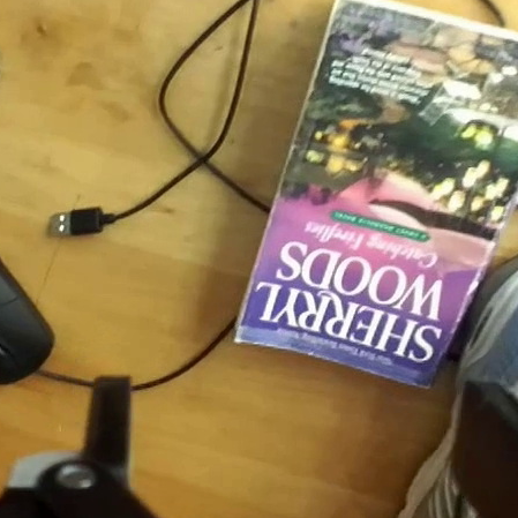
Prompt: Planning a pinch grasp: is the purple paperback book @ <396, 193> narrower than the 5 inches finger gap? Format: JSON
Response: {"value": true}

Prompt: Distance, the light-brown wooden desk @ <83, 77> to the black USB plug @ <83, 222>, in inches? Format: JSON
Response: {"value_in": 3.0}

Prompt: Depth reading at the black USB plug @ <83, 222>, in inches? Format: JSON
Response: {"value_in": 18.6}

Prompt: Which is nearer to the camera, would you say: the purple paperback book @ <396, 193> or the light-brown wooden desk @ <83, 77>? Format: JSON
Response: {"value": "purple paperback book"}

Prompt: How long is it, the purple paperback book @ <396, 193>, in inches? Format: JSON
Response: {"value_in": 6.7}

